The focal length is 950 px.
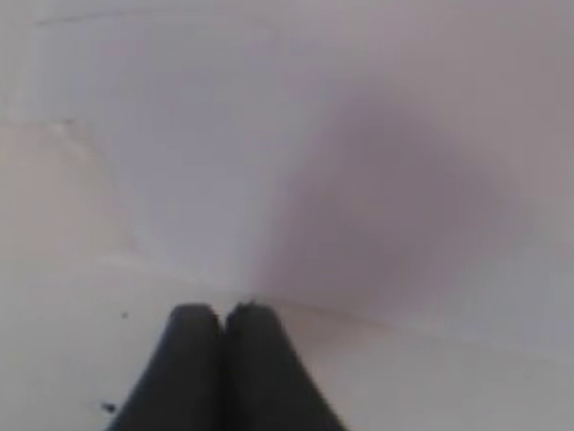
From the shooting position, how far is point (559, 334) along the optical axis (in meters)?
0.142

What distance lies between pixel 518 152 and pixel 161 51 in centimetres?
5.5

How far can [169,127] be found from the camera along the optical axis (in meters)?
0.133

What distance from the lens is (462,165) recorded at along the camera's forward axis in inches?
5.59

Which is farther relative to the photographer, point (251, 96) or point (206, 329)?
point (251, 96)

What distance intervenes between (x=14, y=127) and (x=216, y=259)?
0.033m

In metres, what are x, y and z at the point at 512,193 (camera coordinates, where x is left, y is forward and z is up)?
(-0.033, 0.143, 0.003)

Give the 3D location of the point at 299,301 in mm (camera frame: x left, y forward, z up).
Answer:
(-2, 135, -12)

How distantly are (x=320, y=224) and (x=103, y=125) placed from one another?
34mm

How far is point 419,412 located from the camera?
13.8 centimetres

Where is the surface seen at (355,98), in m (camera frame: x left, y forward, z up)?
(-0.010, 0.140, 0.017)

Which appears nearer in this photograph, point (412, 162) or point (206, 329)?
point (206, 329)

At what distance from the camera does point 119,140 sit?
0.433 ft

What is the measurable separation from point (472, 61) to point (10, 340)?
0.255 ft

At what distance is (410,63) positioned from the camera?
0.142 metres

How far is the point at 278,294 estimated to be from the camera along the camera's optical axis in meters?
0.135

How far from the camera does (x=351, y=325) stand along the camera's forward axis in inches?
5.39

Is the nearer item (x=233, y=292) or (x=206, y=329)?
(x=206, y=329)

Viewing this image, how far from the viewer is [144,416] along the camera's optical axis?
9.0 centimetres

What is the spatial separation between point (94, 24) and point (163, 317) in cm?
4.2

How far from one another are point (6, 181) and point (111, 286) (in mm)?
20
